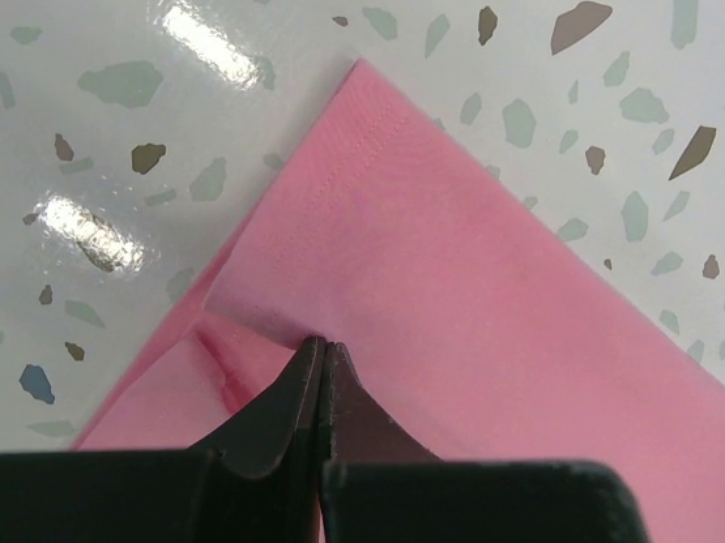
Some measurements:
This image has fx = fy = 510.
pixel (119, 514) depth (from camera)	31 mm
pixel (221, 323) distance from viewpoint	181 mm
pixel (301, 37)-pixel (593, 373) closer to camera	pixel (301, 37)
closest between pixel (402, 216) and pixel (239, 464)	pixel (239, 464)
